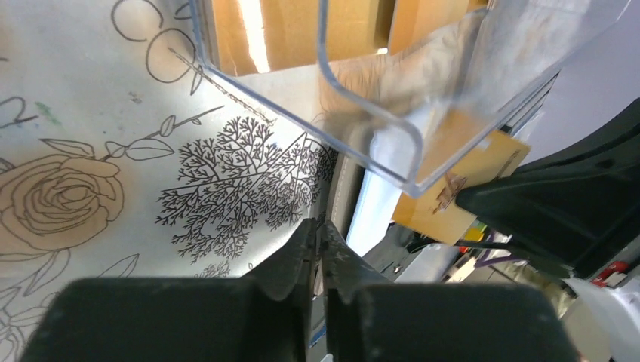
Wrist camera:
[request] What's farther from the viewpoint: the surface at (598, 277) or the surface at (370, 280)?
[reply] The surface at (598, 277) sits farther back.
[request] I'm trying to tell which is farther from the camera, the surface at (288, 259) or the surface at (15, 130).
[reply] Looks like the surface at (288, 259).
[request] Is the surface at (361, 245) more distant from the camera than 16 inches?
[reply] no
